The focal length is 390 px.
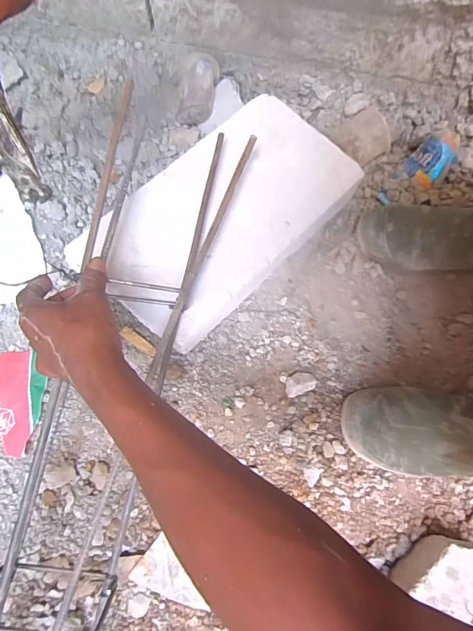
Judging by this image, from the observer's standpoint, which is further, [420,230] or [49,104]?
[49,104]

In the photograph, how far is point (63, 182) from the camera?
1.947 feet

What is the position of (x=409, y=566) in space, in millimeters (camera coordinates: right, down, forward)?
(199, 288, 446)

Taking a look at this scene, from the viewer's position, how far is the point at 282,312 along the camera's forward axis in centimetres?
55.1

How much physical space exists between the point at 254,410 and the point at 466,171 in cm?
50.5

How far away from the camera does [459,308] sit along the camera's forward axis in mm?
552

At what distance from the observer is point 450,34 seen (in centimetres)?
53.0

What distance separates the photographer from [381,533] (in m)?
0.485

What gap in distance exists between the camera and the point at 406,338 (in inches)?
21.55

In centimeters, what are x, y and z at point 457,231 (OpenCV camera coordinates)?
(29.7, -11.2, 52.2)

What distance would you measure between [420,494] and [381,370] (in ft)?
0.531

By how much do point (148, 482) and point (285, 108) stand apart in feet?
1.774

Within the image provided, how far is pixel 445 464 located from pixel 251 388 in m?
0.252

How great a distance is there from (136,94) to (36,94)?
0.575 feet

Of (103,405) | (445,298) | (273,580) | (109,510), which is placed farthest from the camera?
(445,298)

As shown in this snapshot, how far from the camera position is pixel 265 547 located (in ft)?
0.621

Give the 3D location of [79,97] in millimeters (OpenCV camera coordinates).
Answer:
(-259, -358, 639)

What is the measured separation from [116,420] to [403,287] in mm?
458

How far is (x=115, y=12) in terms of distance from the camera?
0.603 meters

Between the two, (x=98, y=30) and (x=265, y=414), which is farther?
(x=98, y=30)

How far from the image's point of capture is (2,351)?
533 mm

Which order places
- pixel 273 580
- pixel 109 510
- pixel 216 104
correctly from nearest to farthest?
pixel 273 580 < pixel 109 510 < pixel 216 104

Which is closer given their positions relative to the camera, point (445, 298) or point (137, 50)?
point (445, 298)
